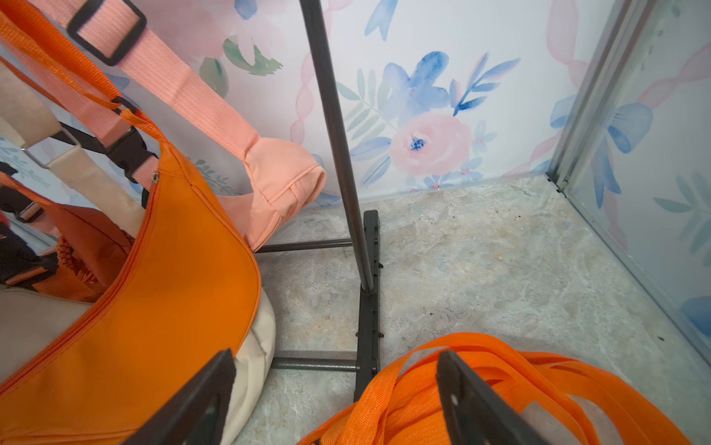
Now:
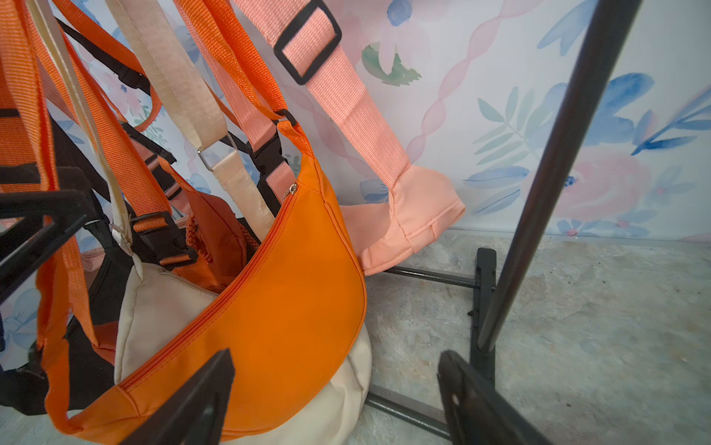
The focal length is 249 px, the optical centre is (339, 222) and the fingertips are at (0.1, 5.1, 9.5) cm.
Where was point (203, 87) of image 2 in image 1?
[12, 79]
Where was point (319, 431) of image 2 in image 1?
[233, 406]
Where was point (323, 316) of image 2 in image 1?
[215, 297]
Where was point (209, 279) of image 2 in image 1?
[82, 291]
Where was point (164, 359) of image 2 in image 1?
[22, 380]
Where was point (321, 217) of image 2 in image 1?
[192, 200]
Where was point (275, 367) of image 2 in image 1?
[168, 357]
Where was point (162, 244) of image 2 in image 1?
[5, 260]
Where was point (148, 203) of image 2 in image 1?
out of view
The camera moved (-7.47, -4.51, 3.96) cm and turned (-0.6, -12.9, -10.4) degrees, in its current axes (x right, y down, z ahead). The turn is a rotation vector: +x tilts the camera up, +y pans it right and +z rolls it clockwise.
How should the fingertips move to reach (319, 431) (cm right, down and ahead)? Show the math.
Match in image 1: (233, 406)
Lens distortion: small
With the camera's turn undone = (233, 406) rotated by (0.6, 12.9, 10.4) degrees = (267, 373)
Parallax in y = 373 - 431 = -58 px
Pixels from centre = 373 - 222 = 151 px
Depth = (focal length * move down - pixels from centre * move ahead) / parallax = (249 * (-4.51) - 151 * 3.96) / (-58) = (-1122.99 - 597.96) / (-58) = -1720.95 / (-58) = 29.7 cm
Right of the camera ≈ -2.4 cm
Down from the camera ≈ 23.3 cm
Offset = (right, down, depth) - fingertips = (-2.4, 23.3, 29.7) - (0.1, 5.1, 9.5) = (-2.5, 18.2, 20.2) cm
Would the fingertips close on that exact spot? no
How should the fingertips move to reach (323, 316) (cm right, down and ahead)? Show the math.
Match in image 1: (215, 297)
Lens distortion: small
With the camera's turn undone = (215, 297) rotated by (0.6, 12.9, 10.4) degrees = (269, 271)
Parallax in x = 269 - 323 = -54 px
Pixels from centre = 269 - 339 = -70 px
Depth = (focal length * move right - pixels from centre * move ahead) / parallax = (249 * (-7.47) - (-70) * 3.96) / (-54) = (-1860.03 - (-277.2)) / (-54) = -1582.83 / (-54) = 29.3 cm
Right of the camera ≈ -1.9 cm
Down from the camera ≈ 10.3 cm
Offset = (right, down, depth) - fingertips = (-1.9, 10.3, 29.3) - (0.1, 5.1, 9.5) = (-2.0, 5.2, 19.8) cm
Would the fingertips close on that exact spot? no
